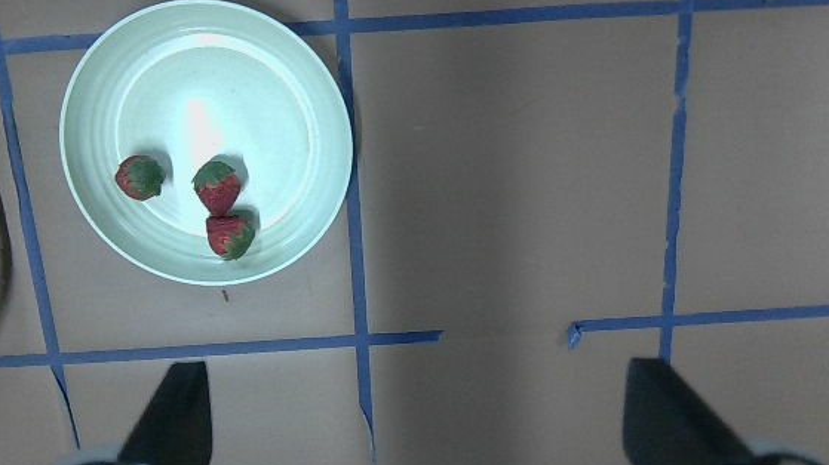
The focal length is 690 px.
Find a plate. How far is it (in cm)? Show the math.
Position in the image: (195, 80)
Opposite edges: (60, 142), (350, 142)
Size in pixels = 350 - 60 = 290 px
True size: about 19.7 cm
Distance = focal length * true size / size in pixels = 690 * 19.7 / 290 = 46.9 cm
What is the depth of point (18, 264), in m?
0.52
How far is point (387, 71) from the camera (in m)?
0.49
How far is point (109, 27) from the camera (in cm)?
47.3
